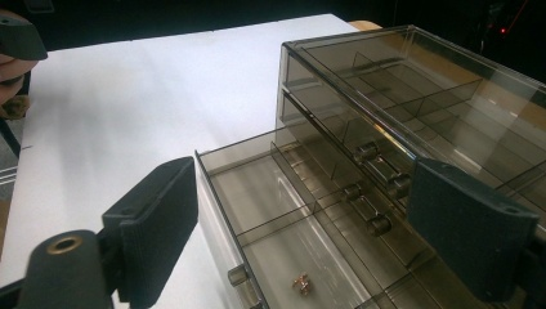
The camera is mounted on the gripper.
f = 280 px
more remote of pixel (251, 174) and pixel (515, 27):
pixel (515, 27)
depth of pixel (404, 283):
0.173 meters
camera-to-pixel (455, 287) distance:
0.123 meters
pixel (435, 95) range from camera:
0.194 meters
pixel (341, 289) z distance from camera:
0.180 meters
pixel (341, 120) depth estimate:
0.169 meters
